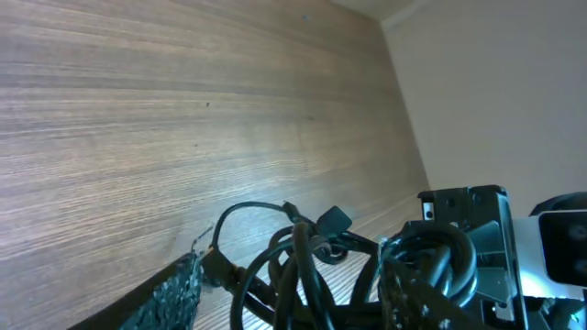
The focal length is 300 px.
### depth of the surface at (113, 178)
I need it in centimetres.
About 31.5 centimetres from the camera.

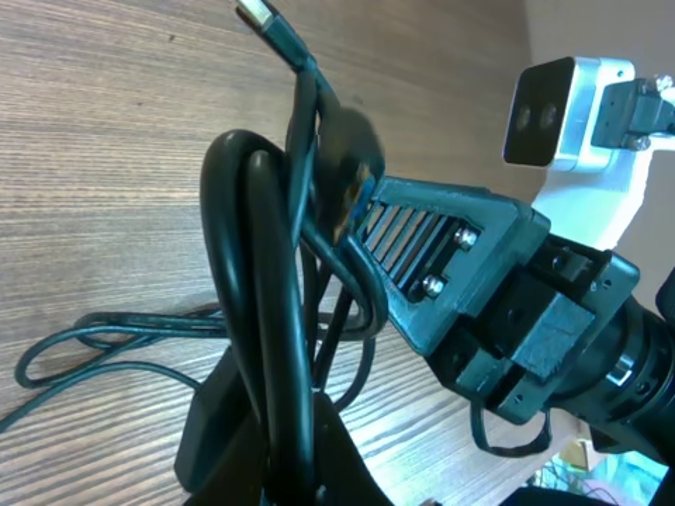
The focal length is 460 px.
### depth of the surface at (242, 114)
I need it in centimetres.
About 38.6 centimetres from the camera.

